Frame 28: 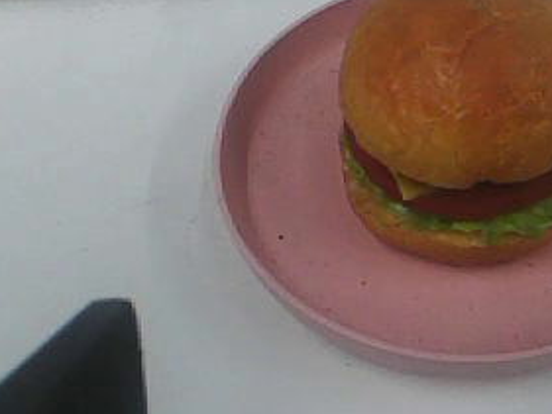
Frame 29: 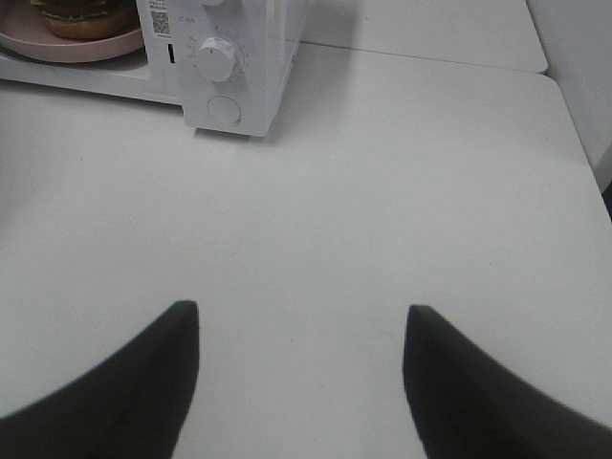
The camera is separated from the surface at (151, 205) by 461 mm.
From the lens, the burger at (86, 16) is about 495 mm away.
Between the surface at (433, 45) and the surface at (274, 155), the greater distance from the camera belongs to the surface at (433, 45).
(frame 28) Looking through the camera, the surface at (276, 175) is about 418 mm away.
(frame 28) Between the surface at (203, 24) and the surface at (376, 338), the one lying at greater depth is the surface at (203, 24).
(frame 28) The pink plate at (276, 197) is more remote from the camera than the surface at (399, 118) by 87 mm.
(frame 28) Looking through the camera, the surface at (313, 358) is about 392 mm away.
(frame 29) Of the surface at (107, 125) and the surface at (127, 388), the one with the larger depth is the surface at (107, 125).
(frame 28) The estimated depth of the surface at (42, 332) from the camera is 101 mm.
